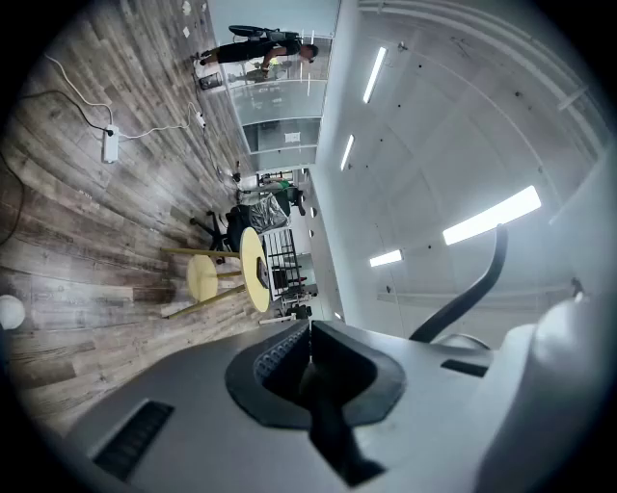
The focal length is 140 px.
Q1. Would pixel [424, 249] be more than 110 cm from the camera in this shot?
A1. yes

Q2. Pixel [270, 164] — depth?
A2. From the lens, pixel [270, 164] is about 510 cm away.

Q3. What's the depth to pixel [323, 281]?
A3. As far as I can tell, pixel [323, 281] is 622 cm from the camera.

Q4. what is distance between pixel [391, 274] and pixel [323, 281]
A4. Straight-line distance, pixel [391, 274] to pixel [323, 281]: 307 cm.

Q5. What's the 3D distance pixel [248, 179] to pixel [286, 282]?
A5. The direct distance between pixel [248, 179] and pixel [286, 282] works out to 363 cm.

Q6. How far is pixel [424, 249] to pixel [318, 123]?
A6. The distance separating pixel [424, 249] and pixel [318, 123] is roughly 471 cm.

